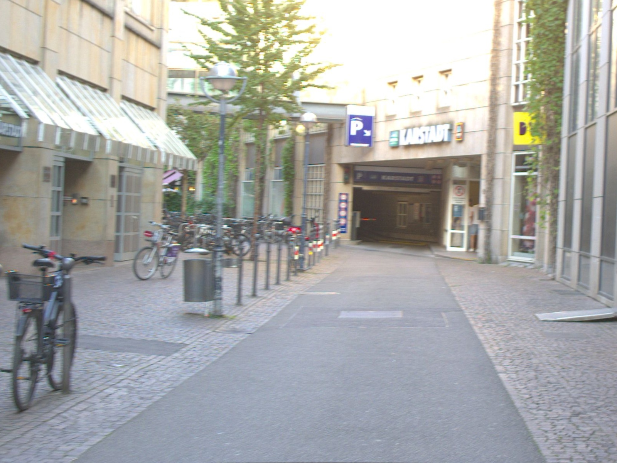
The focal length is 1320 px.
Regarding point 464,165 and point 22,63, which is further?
point 464,165

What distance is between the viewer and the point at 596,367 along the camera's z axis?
13157 millimetres

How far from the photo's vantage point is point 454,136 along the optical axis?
4237 centimetres

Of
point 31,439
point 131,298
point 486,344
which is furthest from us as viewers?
point 131,298

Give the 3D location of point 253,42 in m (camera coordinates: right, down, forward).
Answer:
(-1.54, -5.24, 36.84)

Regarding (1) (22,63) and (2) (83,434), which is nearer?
(2) (83,434)

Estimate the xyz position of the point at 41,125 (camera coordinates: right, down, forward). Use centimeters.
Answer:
(-482, -190, 2387)

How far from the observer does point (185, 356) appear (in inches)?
548

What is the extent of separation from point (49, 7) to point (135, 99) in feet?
24.8

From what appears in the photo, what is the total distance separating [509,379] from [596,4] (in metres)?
15.1

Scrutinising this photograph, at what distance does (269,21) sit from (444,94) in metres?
8.84

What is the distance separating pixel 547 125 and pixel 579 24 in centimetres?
451

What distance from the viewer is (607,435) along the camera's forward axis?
917cm

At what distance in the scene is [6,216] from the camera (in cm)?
2395

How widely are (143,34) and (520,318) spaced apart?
15.0 metres

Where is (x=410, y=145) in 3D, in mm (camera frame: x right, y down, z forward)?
(3586, -3016, 46527)

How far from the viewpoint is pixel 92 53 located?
86.7 feet

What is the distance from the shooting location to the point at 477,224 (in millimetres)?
45408

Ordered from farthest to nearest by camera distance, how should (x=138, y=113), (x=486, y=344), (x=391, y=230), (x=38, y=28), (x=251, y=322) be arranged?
(x=391, y=230) > (x=138, y=113) > (x=38, y=28) > (x=251, y=322) > (x=486, y=344)

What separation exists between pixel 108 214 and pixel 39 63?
21.4 ft

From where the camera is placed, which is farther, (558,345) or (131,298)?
(131,298)

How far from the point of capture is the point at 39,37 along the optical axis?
2291 centimetres

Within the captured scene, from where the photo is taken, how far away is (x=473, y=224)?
150 feet
